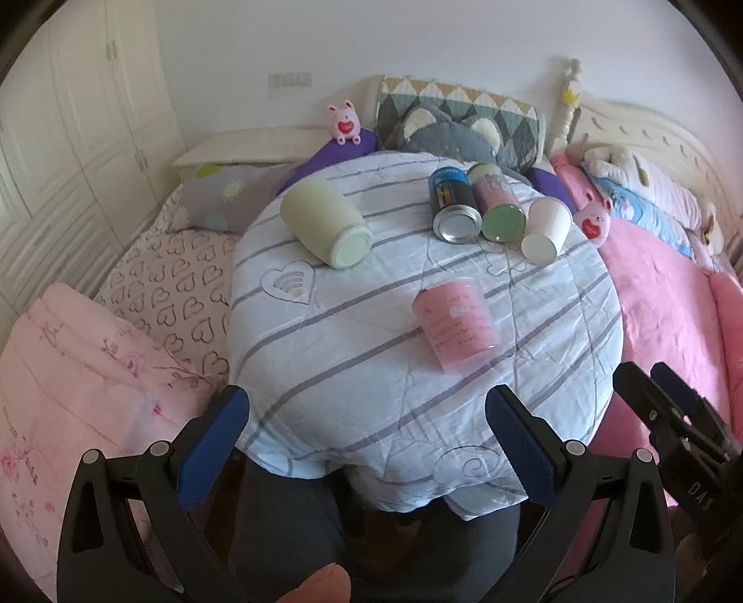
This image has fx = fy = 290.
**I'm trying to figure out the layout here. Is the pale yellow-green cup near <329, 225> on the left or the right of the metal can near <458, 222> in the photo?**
left

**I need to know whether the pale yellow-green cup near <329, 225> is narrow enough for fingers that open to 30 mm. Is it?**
no

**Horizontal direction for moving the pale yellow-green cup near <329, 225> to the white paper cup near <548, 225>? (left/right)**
right

